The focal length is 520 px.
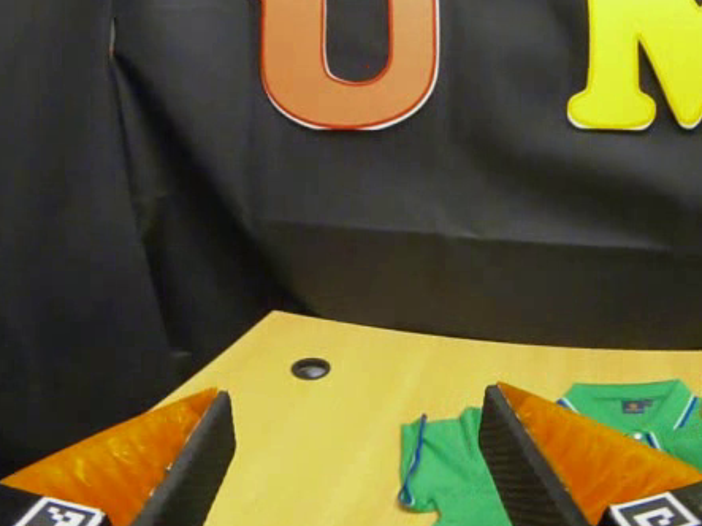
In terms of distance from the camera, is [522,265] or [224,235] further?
[224,235]

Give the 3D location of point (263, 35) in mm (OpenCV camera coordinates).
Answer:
(-127, -362, 644)

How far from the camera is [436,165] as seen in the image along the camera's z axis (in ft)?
2.05

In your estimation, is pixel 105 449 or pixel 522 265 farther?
pixel 522 265

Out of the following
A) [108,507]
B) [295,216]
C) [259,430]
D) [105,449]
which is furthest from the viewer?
[295,216]

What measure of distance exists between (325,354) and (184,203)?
0.35 meters

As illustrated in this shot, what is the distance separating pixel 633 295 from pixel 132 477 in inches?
25.00

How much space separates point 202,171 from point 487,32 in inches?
18.41

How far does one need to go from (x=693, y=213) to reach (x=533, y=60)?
0.29m

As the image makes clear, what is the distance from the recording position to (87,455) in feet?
0.34

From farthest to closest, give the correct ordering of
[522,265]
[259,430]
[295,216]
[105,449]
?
[295,216]
[522,265]
[259,430]
[105,449]

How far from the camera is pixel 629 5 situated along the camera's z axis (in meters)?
0.46

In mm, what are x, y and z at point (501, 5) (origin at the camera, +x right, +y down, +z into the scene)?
(185, -350, 521)

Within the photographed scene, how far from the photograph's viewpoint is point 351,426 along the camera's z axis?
20.21 inches

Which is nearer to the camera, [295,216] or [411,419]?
[411,419]

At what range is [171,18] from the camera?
2.150 ft

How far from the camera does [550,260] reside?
603mm

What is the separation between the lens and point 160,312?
85.9 centimetres

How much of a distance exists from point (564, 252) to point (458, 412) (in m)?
0.26

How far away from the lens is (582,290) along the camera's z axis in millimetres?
605

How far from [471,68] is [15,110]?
62.9 centimetres

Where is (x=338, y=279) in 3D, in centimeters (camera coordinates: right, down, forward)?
(-1.8, 2.8, 73.5)

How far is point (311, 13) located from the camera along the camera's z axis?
609 mm
